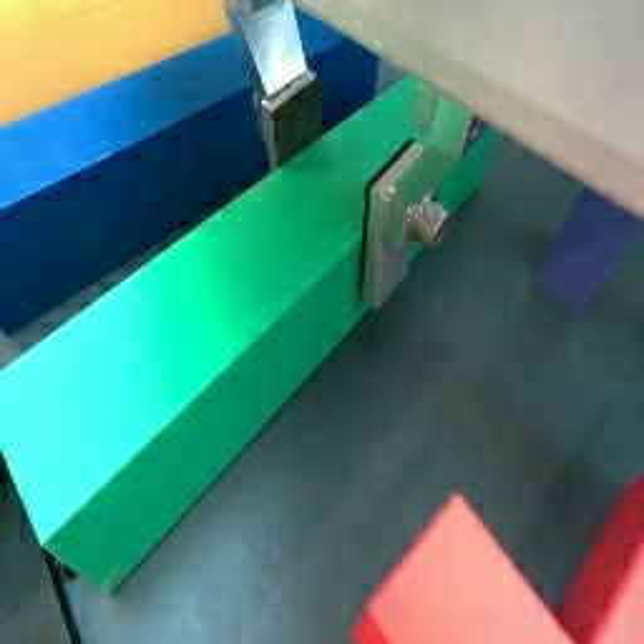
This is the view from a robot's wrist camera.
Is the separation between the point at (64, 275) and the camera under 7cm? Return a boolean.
False

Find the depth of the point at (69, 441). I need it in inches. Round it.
~4in.

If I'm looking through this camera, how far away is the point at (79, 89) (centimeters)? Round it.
~19cm.

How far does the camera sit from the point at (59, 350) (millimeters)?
~108mm.

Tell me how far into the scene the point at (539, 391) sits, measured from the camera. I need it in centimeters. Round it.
~14cm.

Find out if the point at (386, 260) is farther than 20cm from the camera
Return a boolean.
False

